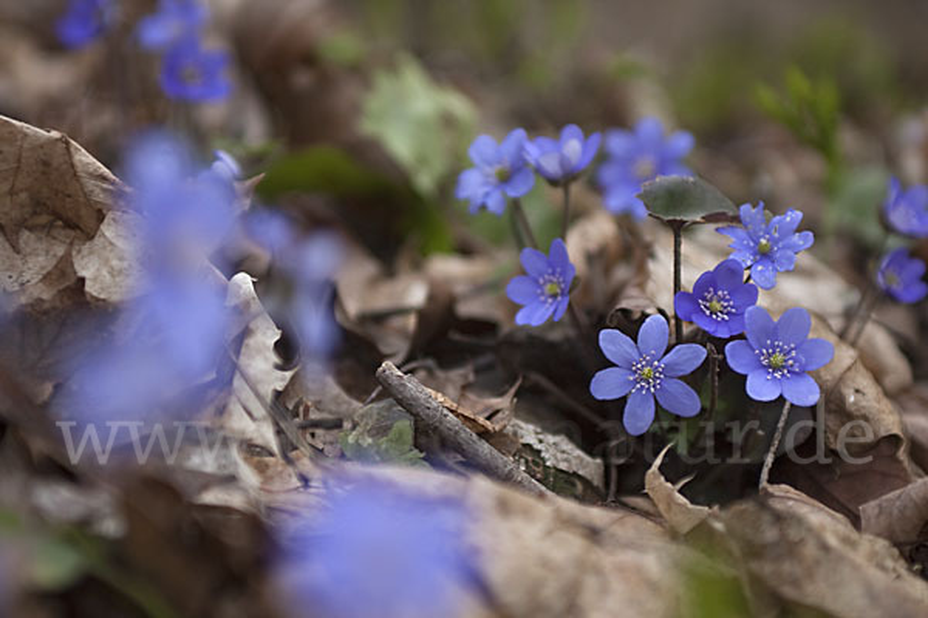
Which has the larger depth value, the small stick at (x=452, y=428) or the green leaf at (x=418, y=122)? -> The green leaf.
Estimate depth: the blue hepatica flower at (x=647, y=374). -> 28.3 cm.
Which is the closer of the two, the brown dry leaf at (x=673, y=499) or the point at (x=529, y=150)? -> The brown dry leaf at (x=673, y=499).
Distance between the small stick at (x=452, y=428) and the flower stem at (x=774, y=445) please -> 7.0 cm.
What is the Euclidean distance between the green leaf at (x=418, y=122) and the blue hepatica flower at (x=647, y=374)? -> 18.9 cm.
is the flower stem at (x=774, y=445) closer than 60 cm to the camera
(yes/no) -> Yes.
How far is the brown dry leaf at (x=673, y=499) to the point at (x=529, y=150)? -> 9.2 cm.
